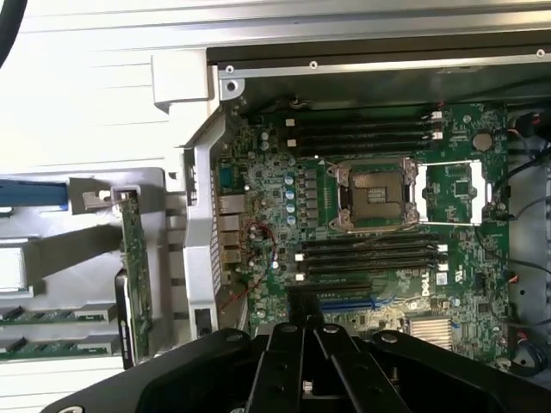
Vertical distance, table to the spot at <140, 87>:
0 mm
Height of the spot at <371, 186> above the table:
18 mm
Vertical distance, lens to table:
375 mm
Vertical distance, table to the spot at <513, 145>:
16 mm
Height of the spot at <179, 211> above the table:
0 mm
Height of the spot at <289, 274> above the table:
18 mm
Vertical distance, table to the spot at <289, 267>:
19 mm
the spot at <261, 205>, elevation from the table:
18 mm
